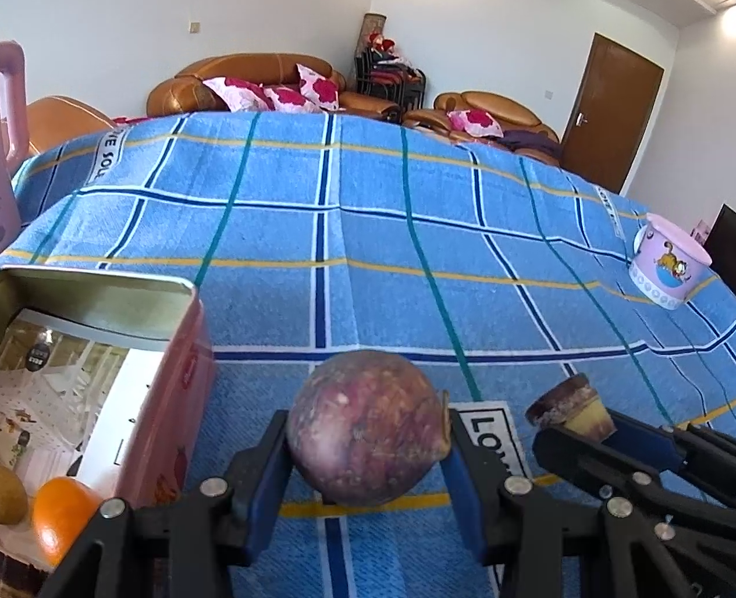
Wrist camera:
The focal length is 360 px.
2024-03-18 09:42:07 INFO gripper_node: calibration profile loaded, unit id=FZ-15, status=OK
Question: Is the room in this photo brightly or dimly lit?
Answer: Brightly lit

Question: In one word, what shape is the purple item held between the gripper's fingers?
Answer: Round

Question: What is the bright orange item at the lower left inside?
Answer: It is inside the pink container with the open top.

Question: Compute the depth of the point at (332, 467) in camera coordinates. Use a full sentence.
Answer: The point at (332, 467) lies at roughly 9 cm from the camera.

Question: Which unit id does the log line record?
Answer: The log line records unit id FZ-15.

